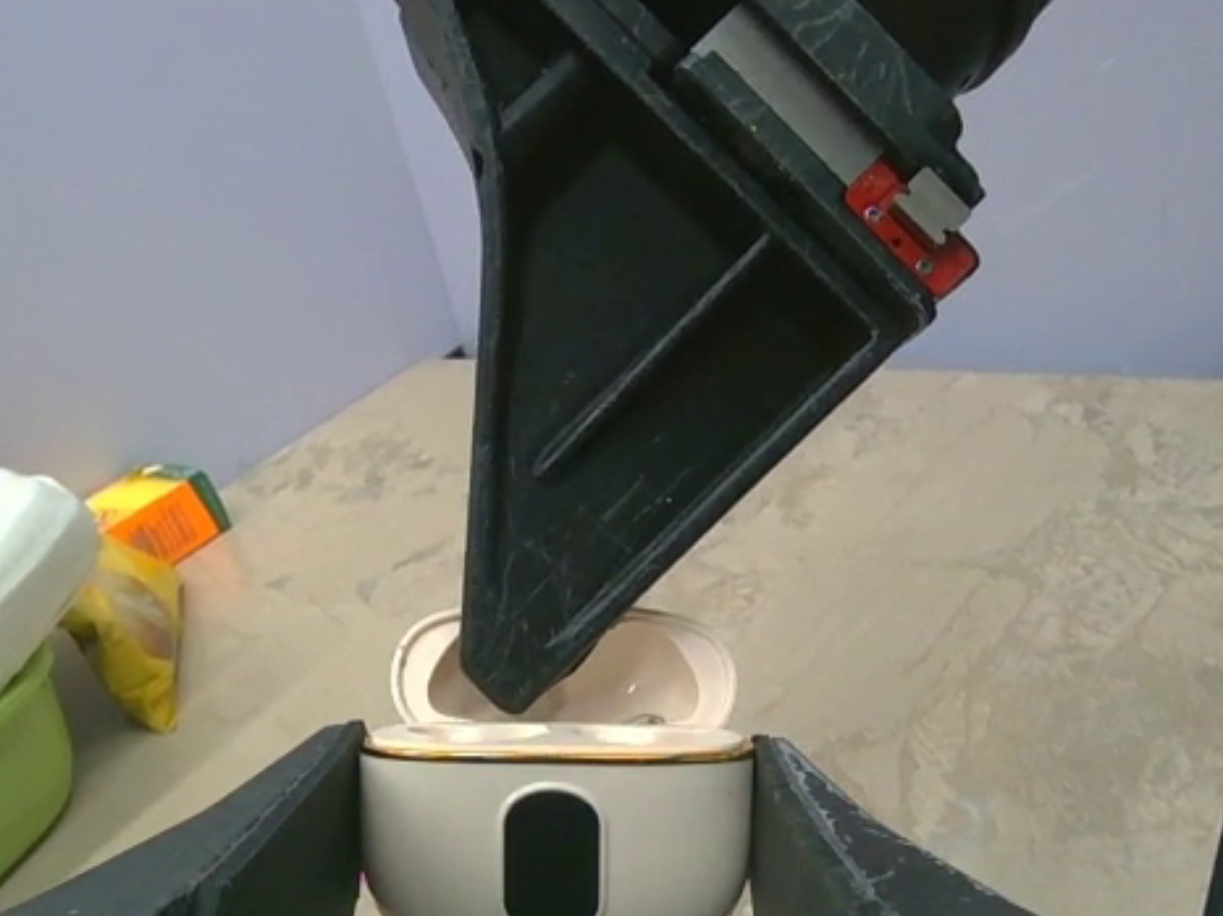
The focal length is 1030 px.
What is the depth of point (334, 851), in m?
0.125
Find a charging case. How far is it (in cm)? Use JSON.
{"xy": [570, 830], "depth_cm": 12.9}
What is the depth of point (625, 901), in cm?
13.0
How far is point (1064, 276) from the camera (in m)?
0.653
